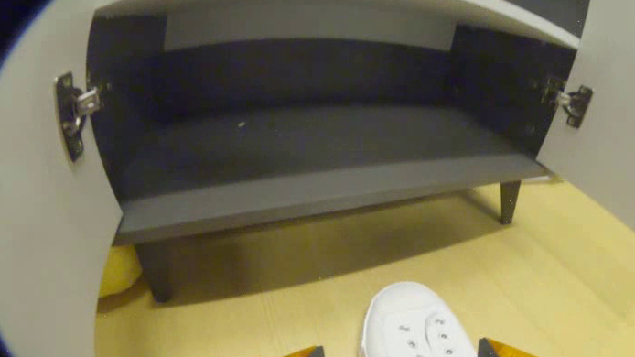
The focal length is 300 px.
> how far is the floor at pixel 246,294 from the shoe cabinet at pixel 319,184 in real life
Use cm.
15.7 cm
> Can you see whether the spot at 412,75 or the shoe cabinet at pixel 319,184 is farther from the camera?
the spot at 412,75
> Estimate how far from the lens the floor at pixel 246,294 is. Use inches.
11.3 in
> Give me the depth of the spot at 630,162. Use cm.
17.6 cm
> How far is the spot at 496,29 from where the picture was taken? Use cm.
31.4 cm
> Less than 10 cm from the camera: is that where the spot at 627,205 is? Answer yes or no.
no
